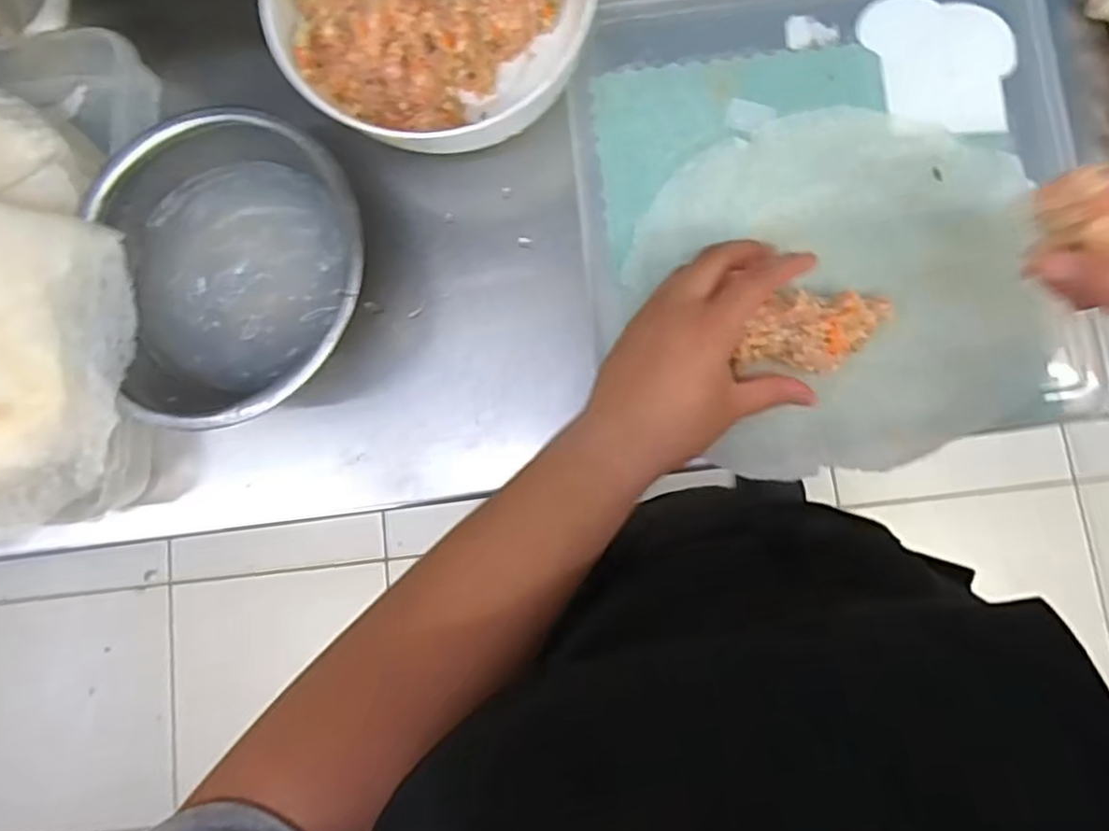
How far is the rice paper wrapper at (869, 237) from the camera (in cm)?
41.5
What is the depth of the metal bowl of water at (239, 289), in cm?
40.4
